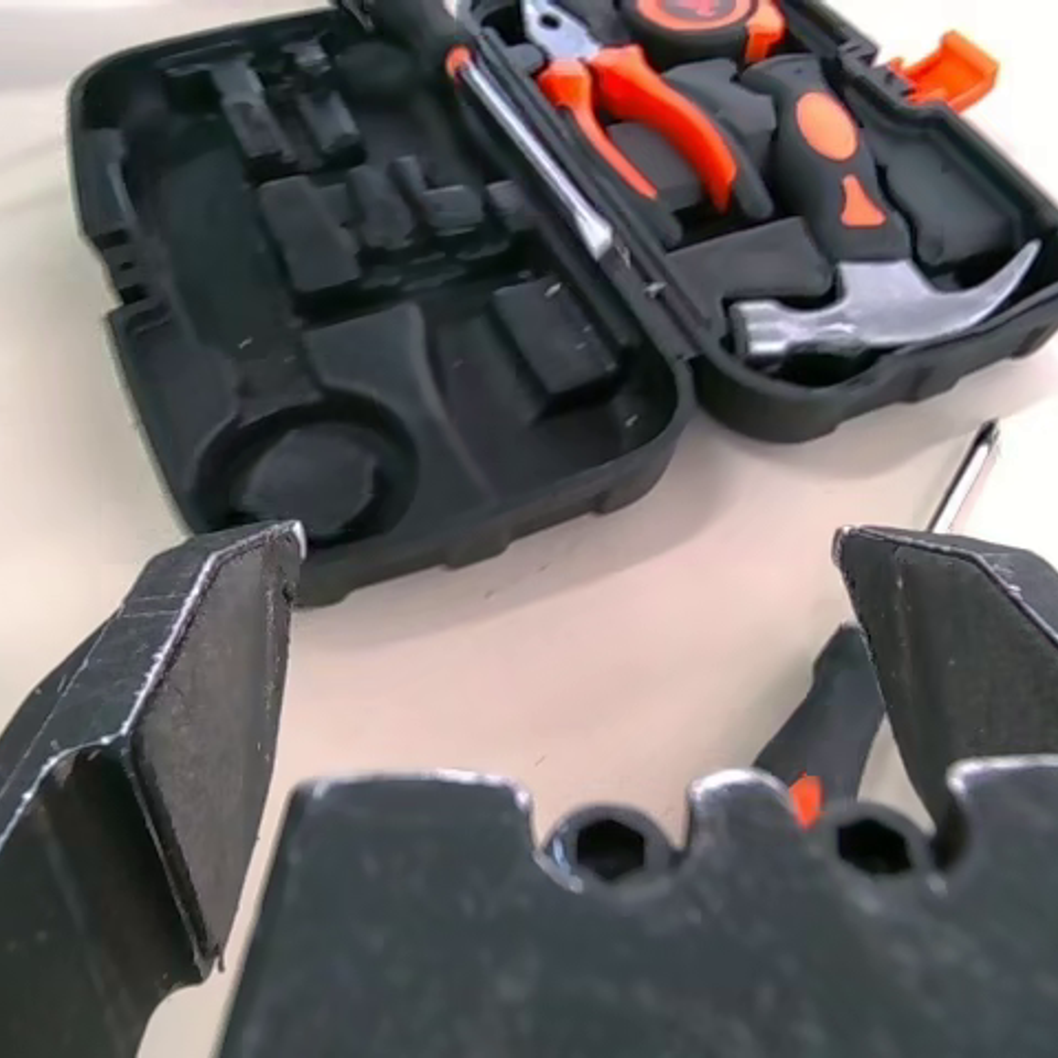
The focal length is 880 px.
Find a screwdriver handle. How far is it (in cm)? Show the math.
Position in the image: (821, 159)
Edges: (776, 189), (865, 145)
Size in pixels = sqrt((865 - 776)^2 + (189 - 145)^2) = 99 px
Actual size ≈ 3.4 cm
Depth = focal length * actual size / size in pixels = 880 * 3.4 / 99 = 30.2 cm
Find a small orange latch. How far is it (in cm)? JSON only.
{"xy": [957, 76], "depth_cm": 32.9}
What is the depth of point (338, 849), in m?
0.047
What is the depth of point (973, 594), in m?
0.077
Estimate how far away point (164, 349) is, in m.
0.246
